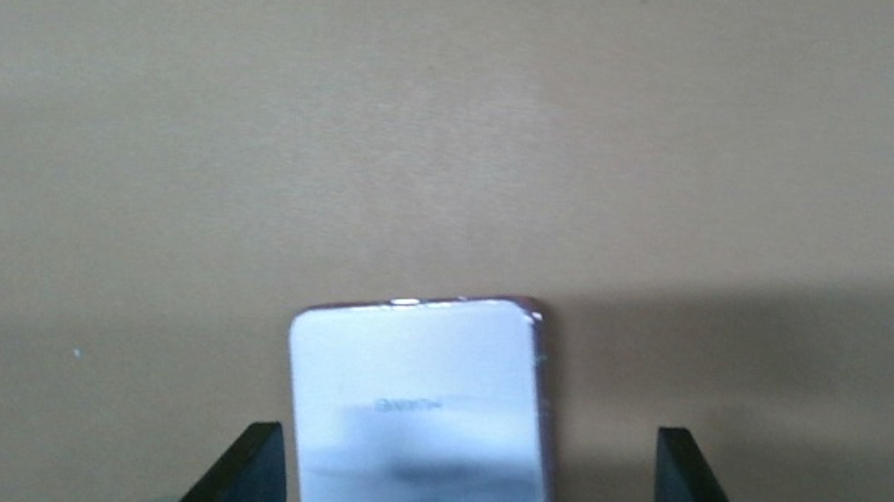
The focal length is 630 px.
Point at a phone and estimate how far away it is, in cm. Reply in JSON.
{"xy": [422, 406], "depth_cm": 17.8}
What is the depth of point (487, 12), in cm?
19.7
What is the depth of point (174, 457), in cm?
20.6
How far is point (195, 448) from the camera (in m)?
0.20
